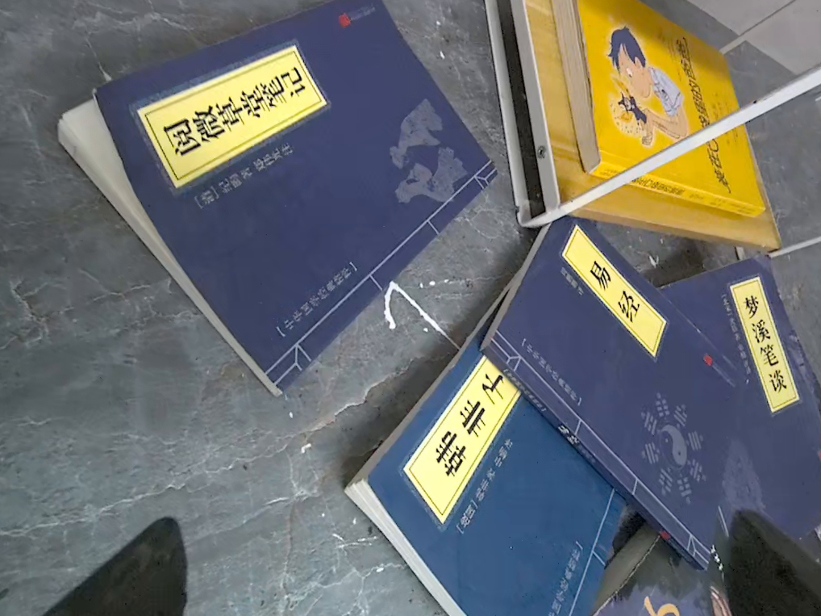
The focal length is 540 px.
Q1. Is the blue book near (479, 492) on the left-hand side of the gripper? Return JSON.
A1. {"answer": false}

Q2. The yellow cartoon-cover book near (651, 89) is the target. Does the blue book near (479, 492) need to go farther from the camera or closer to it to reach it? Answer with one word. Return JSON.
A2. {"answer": "farther"}

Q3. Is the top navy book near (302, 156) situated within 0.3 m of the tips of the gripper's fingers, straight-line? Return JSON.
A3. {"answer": true}

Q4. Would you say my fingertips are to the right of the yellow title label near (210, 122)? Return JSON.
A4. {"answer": true}

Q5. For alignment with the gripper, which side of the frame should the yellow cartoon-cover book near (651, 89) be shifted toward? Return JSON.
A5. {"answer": "left"}

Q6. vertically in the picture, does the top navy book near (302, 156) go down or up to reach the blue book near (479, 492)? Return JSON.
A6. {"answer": "down"}

